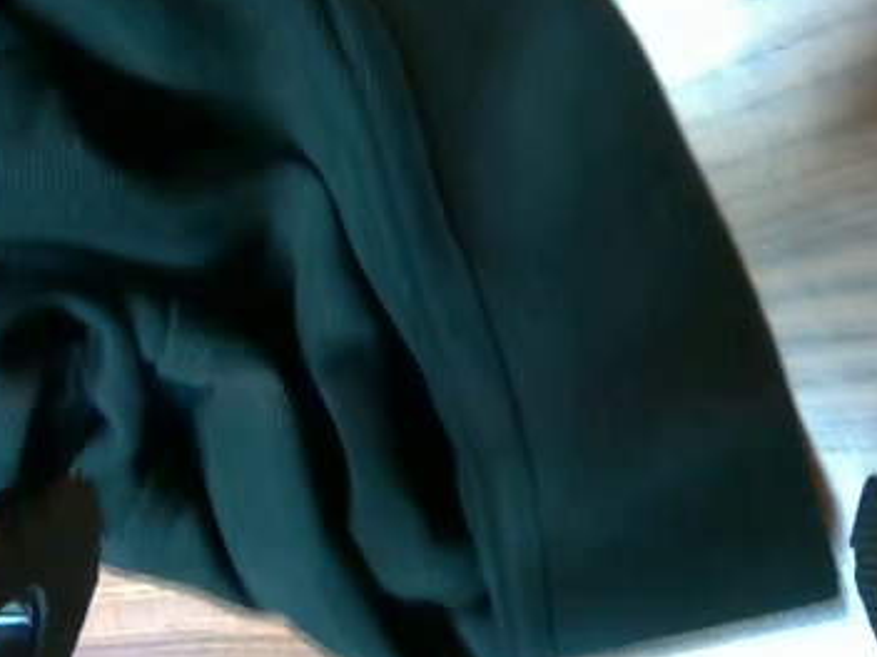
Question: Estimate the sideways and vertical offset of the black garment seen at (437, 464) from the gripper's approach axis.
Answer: left by 8 mm, down by 42 mm

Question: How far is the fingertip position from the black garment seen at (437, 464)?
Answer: approximately 70 mm

